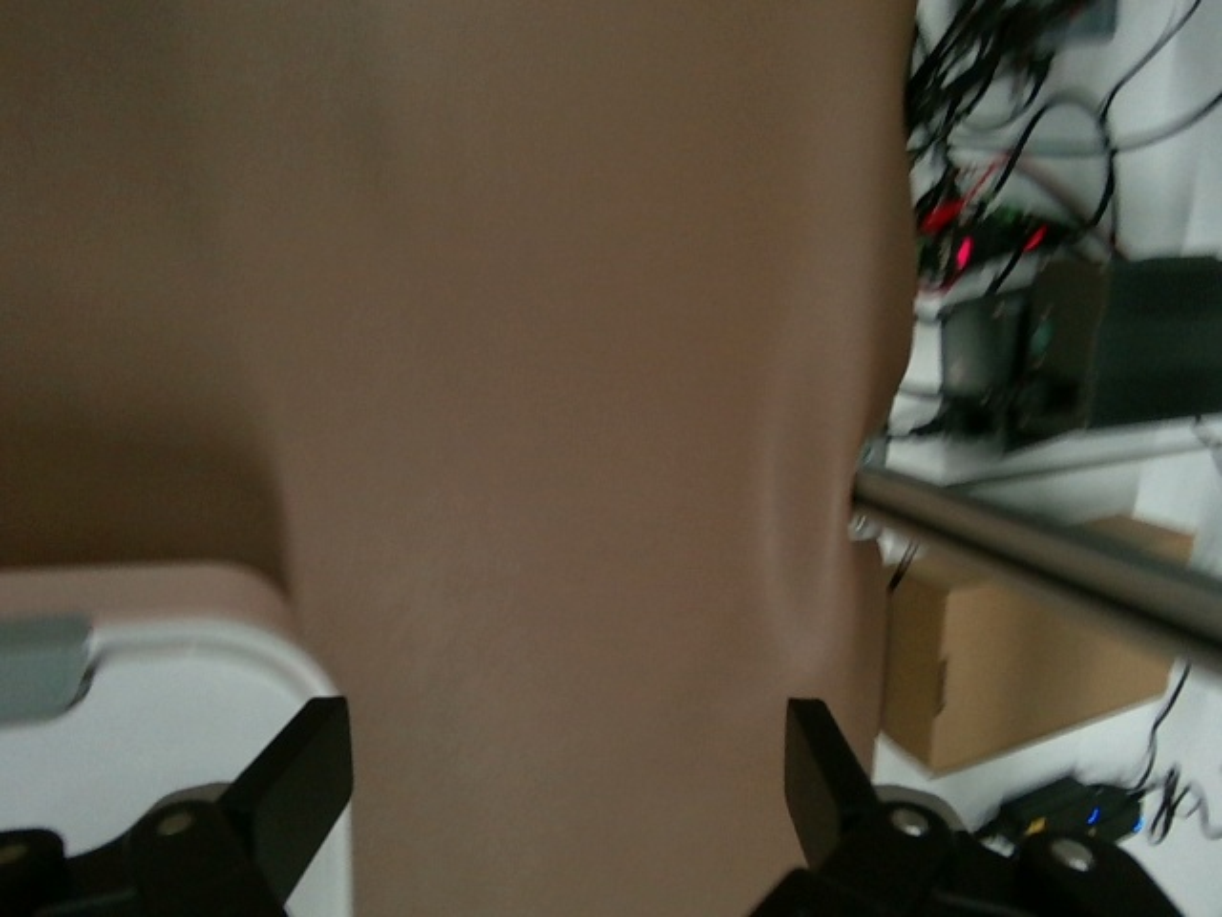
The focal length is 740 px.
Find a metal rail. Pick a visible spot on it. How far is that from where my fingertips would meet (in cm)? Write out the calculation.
Where the fingertips would meet: at (570, 746), depth ~ 16.4 cm
Metal rail: at (1068, 564), depth ~ 39.6 cm
Ahead = object depth - fingertip depth = 39.6 - 16.4 = 23.2 cm
Right of the fingertips ~ 25.4 cm
Down from the fingertips ~ -0.9 cm
Straight-line distance = sqrt(ahead**2 + right**2 + down**2) = sqrt(23.2**2 + 25.4**2 + (-0.9)**2) = 34.4 cm
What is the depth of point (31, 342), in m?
0.359
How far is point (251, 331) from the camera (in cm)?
39.4
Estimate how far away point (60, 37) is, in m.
0.341
